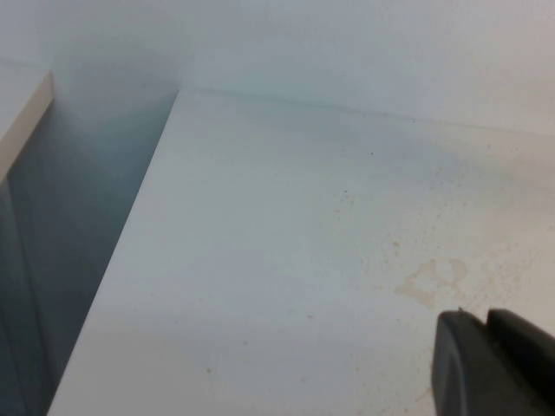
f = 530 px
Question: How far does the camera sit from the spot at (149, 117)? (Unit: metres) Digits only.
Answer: 0.609

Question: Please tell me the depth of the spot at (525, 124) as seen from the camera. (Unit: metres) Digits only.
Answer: 0.605

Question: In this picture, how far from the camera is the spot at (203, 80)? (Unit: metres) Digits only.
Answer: 0.584

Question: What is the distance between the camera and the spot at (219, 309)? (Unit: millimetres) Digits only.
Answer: 348

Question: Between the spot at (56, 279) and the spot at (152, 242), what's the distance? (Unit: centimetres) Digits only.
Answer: 43.3

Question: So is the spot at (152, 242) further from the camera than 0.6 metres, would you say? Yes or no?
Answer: No.

